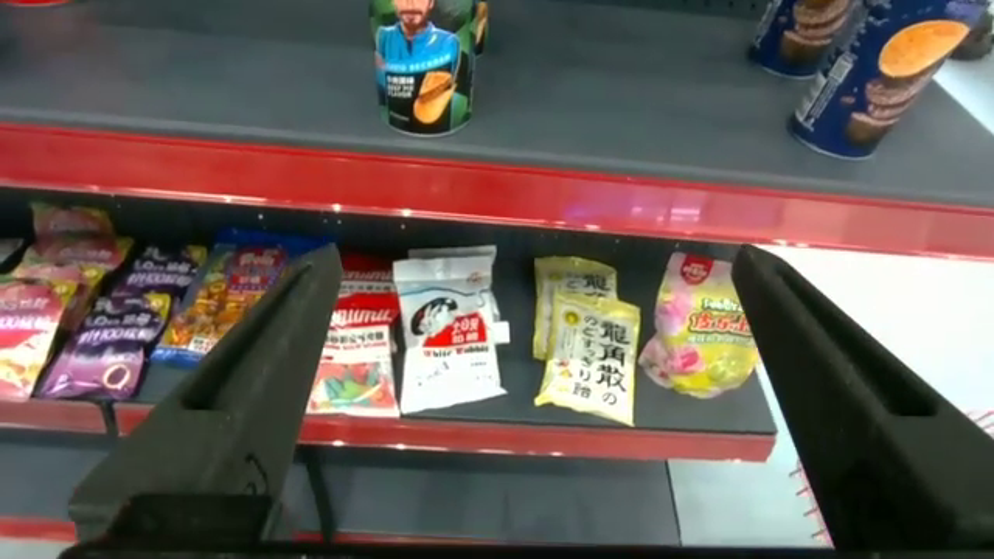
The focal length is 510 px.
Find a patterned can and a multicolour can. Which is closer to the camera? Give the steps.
Patterned can: at (423, 28), depth ≈ 29.4 cm
Multicolour can: at (872, 79), depth ≈ 34.8 cm
Compare the depths: 29.4 < 34.8
Closer to the camera: patterned can
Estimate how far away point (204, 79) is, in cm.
38.0
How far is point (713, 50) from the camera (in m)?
0.497
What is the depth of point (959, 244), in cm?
39.0
